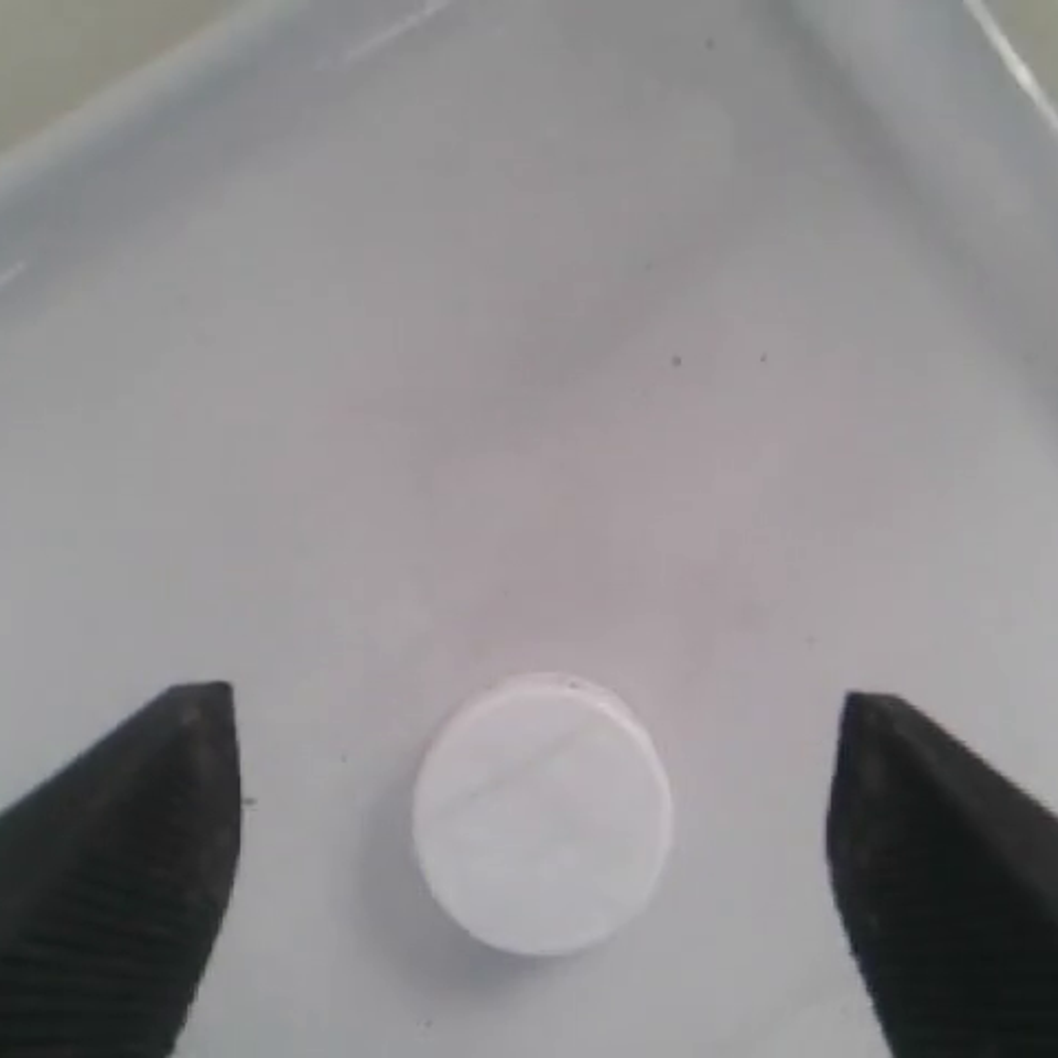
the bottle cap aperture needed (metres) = 0.039
